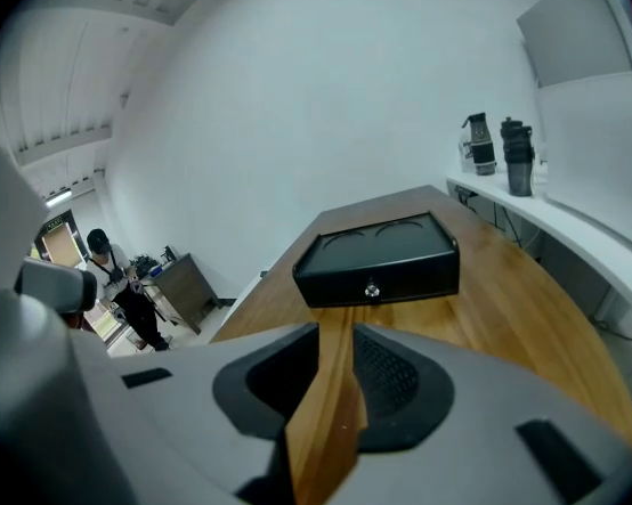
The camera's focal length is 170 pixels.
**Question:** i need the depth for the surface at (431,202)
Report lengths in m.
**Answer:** 0.497 m.

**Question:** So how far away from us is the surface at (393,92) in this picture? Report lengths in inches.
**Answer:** 20.9 in.

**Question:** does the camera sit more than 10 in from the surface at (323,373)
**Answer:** No.

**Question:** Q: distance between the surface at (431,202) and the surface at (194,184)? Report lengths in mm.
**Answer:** 1537 mm.

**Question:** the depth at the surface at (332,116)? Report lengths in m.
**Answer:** 0.671 m.

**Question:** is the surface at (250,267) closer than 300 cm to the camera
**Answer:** Yes.

